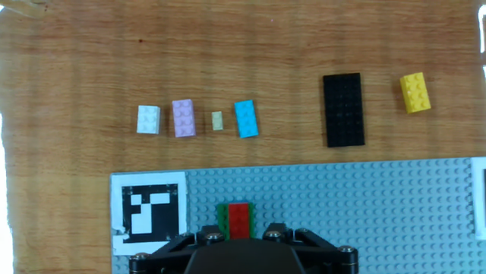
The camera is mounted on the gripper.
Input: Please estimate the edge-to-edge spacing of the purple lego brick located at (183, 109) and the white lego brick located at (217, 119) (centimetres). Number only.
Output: 1.5
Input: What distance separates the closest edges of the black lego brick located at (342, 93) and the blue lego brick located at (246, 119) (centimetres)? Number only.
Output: 6.0
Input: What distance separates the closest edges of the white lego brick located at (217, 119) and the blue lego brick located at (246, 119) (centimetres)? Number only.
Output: 1.2
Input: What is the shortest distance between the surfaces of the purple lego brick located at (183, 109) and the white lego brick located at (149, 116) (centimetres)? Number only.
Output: 1.2
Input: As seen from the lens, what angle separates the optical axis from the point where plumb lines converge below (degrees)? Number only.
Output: 4
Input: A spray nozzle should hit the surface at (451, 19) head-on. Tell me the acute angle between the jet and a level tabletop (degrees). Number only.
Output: 90
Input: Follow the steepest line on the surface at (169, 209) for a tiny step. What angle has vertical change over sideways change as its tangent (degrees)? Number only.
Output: 0
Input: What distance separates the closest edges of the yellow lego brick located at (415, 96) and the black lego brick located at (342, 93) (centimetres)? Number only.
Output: 3.3
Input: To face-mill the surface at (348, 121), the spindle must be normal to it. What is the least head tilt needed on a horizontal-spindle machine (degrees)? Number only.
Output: 87
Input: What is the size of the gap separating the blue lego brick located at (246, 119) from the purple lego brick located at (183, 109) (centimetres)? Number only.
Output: 3.6
